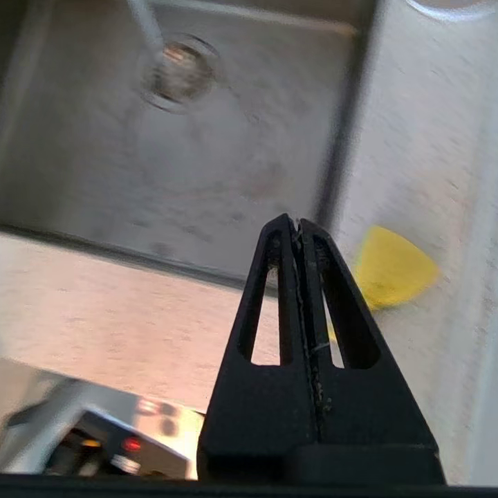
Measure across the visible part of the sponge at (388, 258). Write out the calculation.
Actual size ≈ 6.4 cm
Edges: (371, 227), (410, 299)
Apparent size = √((410 − 371)² + (299 − 227)²) = 82 px
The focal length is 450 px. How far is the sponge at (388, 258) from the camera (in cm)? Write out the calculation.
Distance from the camera = focal length × actual size ÷ apparent size = 450 × 6.4 ÷ 82 = 35.1 cm
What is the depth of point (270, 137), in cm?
62.4
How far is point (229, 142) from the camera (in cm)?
62.8
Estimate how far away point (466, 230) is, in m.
0.353
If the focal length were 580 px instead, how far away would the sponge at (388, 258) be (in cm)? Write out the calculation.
Distance from the camera = focal length × actual size ÷ apparent size = 580 × 6.4 ÷ 82 = 45.3 cm
